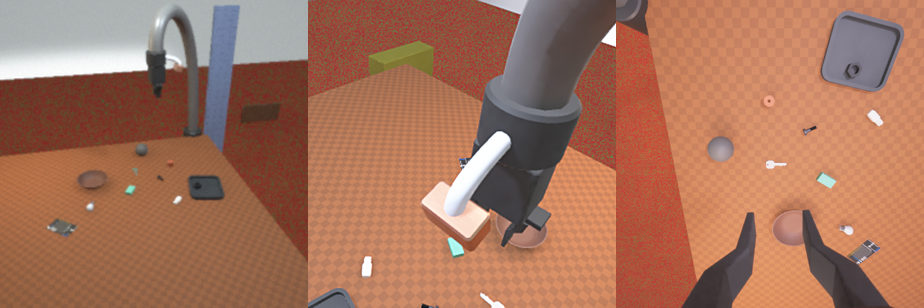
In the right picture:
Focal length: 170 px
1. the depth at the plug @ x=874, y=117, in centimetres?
Somewhere near 37.9 cm.
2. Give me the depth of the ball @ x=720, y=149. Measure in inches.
14.3 in, roughly.
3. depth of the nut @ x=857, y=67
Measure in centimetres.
It's roughly 34.9 cm from the lens.
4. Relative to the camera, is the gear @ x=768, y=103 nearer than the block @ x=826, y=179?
Yes.
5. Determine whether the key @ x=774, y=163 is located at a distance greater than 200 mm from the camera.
Yes.
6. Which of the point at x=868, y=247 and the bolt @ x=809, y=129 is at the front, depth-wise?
The nearer one is the bolt @ x=809, y=129.
